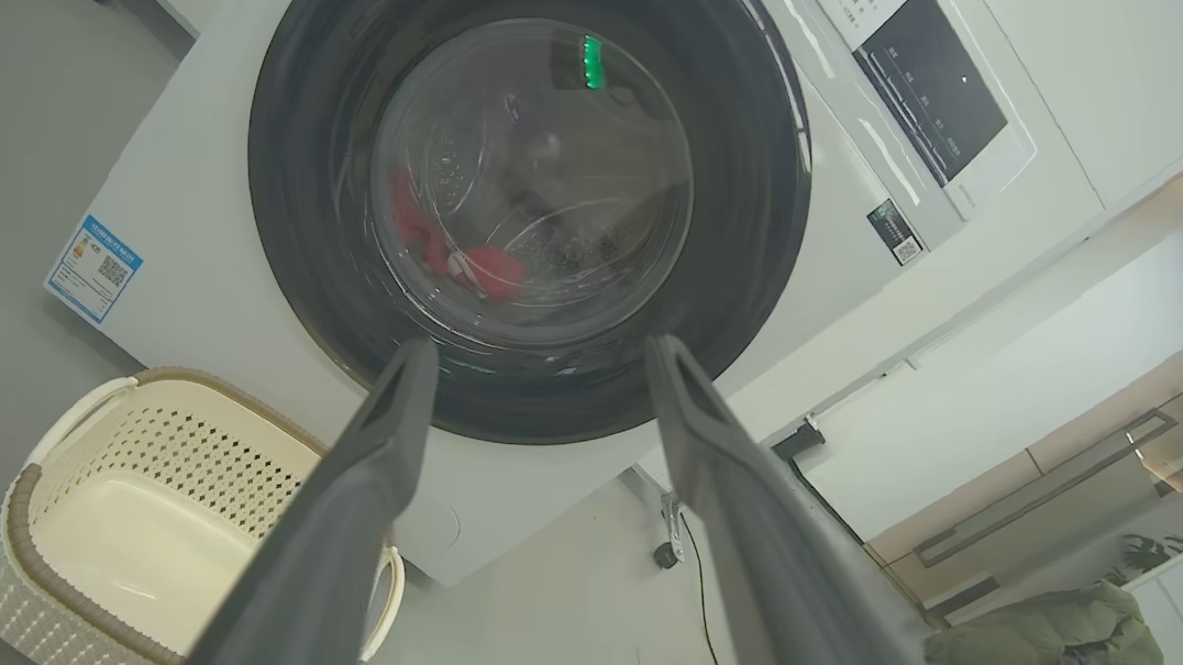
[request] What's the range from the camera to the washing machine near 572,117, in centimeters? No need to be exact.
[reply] The washing machine near 572,117 sits about 47 cm away.
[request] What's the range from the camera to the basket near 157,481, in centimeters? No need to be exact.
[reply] The basket near 157,481 sits about 48 cm away.
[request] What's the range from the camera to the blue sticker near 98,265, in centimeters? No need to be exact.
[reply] The blue sticker near 98,265 sits about 50 cm away.
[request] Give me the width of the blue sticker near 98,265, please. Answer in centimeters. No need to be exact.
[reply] 6 cm or so.
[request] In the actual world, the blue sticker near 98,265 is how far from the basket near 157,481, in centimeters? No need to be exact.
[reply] Estimated: 21 cm.
